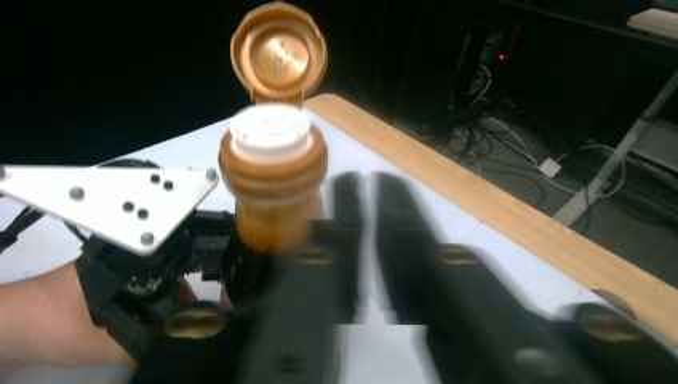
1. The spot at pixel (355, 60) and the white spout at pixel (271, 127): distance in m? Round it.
1.40
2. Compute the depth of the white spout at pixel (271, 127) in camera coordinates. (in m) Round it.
0.12
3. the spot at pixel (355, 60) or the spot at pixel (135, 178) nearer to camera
spot at pixel (135, 178)
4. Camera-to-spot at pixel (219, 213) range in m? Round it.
0.23
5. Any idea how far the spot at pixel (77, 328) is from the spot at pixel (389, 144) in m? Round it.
0.47
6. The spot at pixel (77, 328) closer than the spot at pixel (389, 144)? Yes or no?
yes
